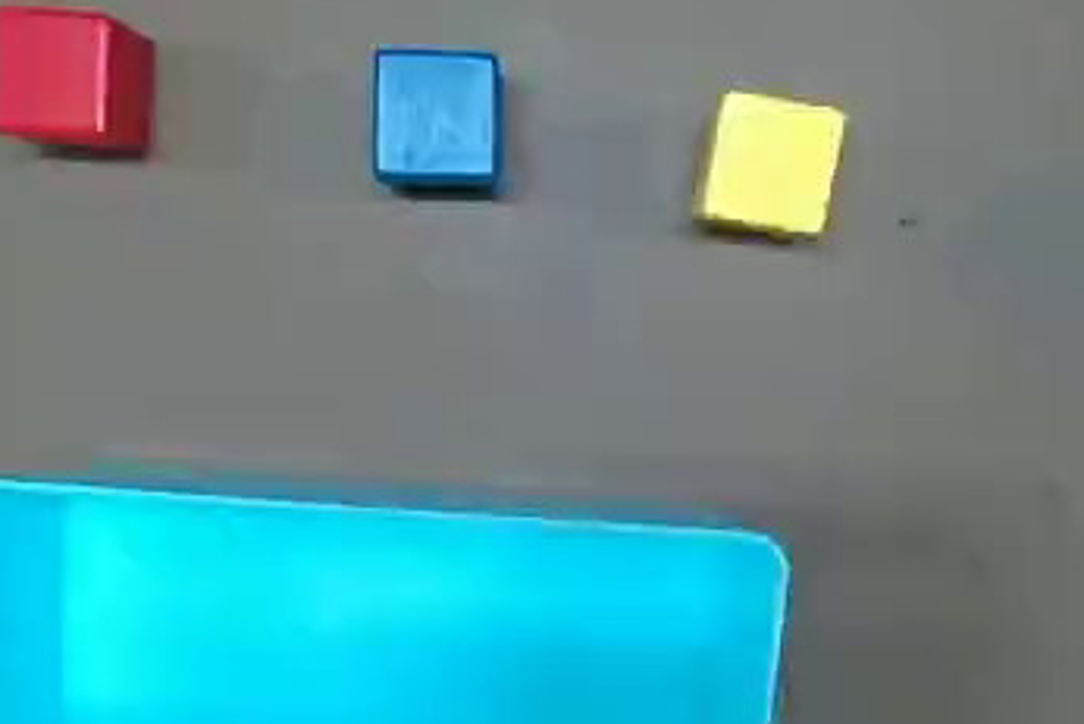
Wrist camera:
Q: How far should the jaws open to grab the blue block at (433, 92)? I need it in meters. Leave out the unit.
A: 0.049
Q: So how far is the red block at (73, 70) from the blue block at (433, 92)? I need it in meters. Leave out the unit.
A: 0.144
